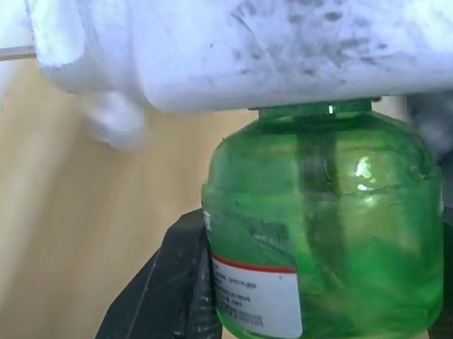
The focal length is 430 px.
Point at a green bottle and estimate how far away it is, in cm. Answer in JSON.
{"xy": [323, 229], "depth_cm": 6.2}
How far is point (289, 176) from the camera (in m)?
0.061
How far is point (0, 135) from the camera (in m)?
0.281
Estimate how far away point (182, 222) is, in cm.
8.1
